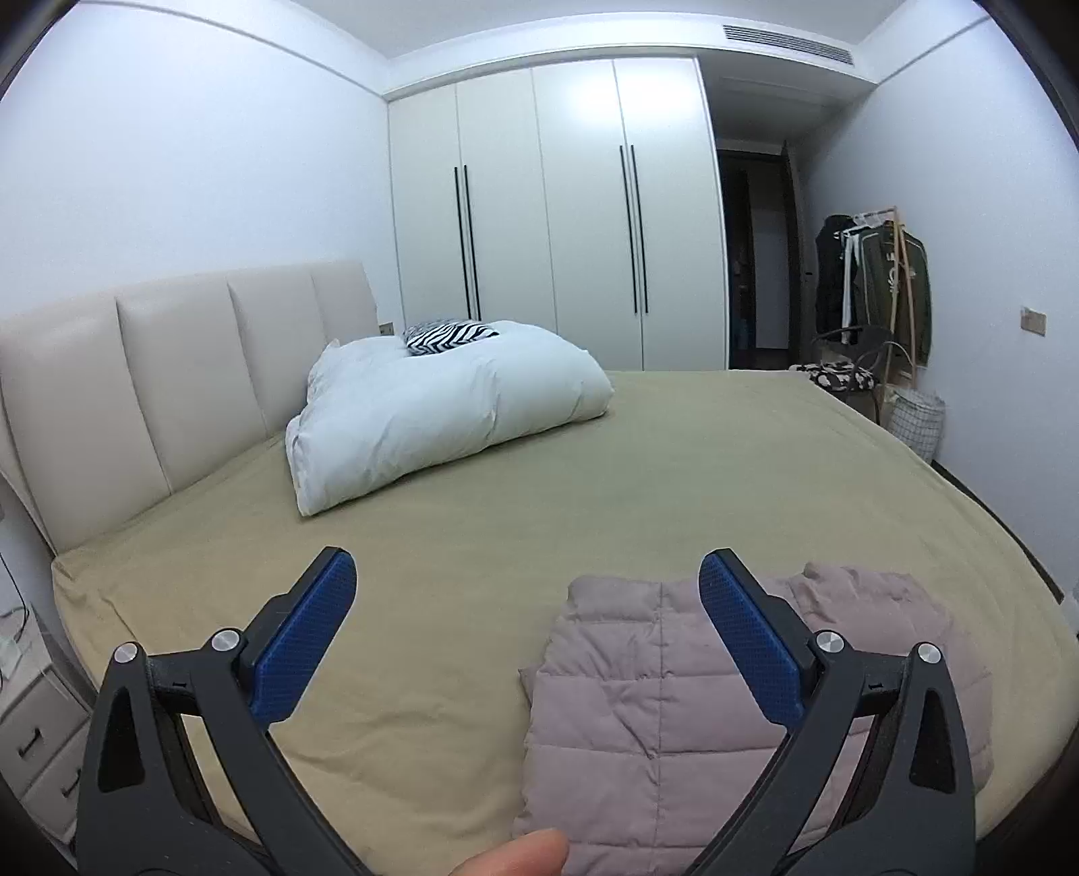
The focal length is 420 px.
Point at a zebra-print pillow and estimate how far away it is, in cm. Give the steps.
Position in the image: (440, 335)
Edges: (405, 343), (489, 326)
Span in the image = sqrt((489 - 405)^2 + (343 - 326)^2) = 86 px
True span: about 23.9 cm
Depth = focal length * true span / span in the image = 420 * 23.9 / 86 = 116.7 cm
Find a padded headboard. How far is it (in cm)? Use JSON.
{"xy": [241, 333], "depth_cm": 111.6}
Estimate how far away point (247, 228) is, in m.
1.187
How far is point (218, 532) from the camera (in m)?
0.683
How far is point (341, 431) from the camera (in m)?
0.767
